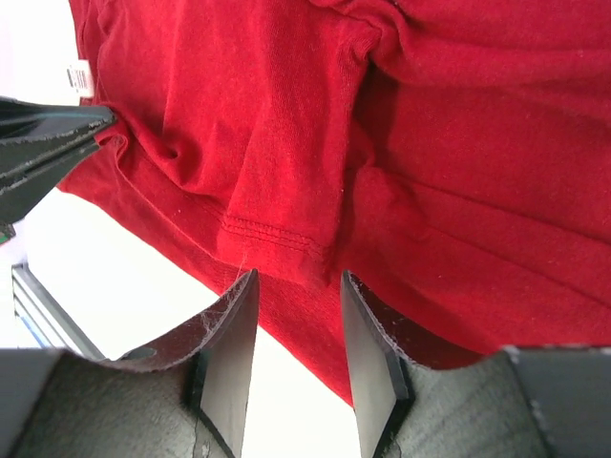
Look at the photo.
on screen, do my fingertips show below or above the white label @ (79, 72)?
below
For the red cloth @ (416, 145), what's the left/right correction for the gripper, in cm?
right 4.5 centimeters
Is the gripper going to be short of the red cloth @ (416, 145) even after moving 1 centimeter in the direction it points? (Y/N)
Y
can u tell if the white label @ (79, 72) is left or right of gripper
left
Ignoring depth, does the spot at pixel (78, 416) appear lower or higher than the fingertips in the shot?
lower
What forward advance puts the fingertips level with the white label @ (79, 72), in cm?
around 18.6 centimeters
